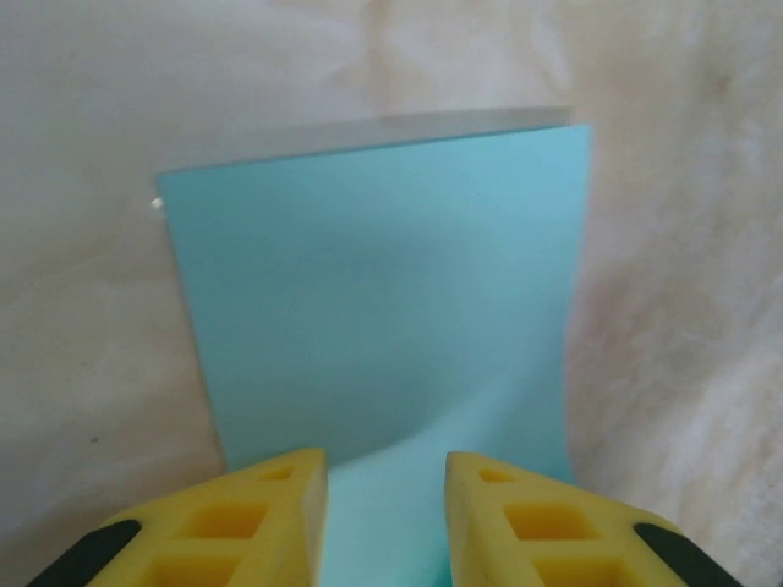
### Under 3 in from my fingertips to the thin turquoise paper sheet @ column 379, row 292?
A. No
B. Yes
B

